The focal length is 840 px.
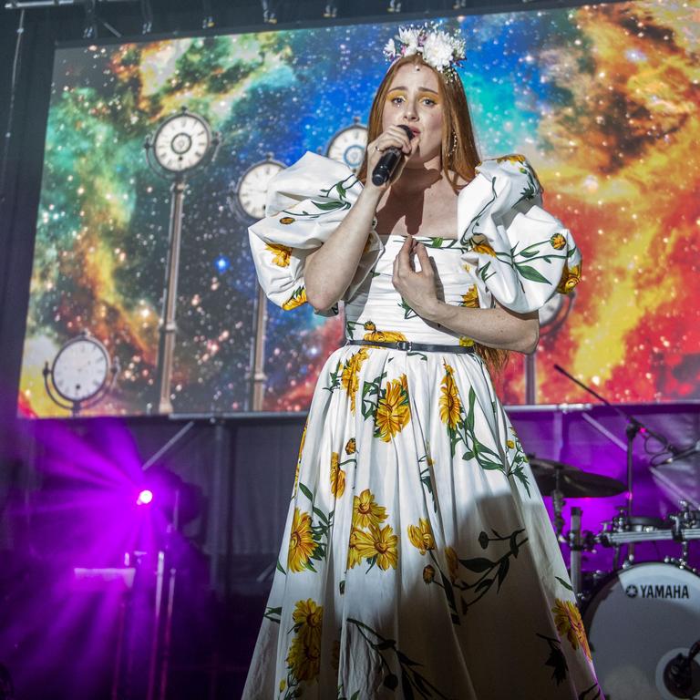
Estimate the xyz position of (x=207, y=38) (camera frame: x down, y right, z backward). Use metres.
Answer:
(-1.63, -0.75, -4.41)

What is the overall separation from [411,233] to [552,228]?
0.81 feet

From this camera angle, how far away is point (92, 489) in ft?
14.3

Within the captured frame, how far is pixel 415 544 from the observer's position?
3.81ft

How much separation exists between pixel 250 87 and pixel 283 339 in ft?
4.39

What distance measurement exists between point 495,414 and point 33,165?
4.09 metres

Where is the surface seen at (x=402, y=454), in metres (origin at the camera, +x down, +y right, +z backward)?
(0.15, 0.08, -1.22)

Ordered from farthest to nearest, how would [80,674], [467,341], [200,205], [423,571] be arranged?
[200,205] → [80,674] → [467,341] → [423,571]

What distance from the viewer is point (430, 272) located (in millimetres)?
1312

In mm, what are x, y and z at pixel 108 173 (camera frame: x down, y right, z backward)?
(-926, -1271, -4418)

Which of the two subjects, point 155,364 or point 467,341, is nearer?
point 467,341

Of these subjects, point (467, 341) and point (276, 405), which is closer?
point (467, 341)

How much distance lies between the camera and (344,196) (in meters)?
1.39

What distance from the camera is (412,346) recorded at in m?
1.33

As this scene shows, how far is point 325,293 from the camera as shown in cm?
132

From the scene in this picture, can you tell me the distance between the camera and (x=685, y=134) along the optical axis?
12.4ft

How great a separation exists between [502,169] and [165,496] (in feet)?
10.0

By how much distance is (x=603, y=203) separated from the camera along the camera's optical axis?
3826 mm

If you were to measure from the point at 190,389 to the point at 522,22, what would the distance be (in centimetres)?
239

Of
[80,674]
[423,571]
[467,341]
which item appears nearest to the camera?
[423,571]

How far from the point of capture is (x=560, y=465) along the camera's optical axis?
316 cm

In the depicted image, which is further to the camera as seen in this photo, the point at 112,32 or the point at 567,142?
the point at 112,32

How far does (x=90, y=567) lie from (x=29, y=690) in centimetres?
54
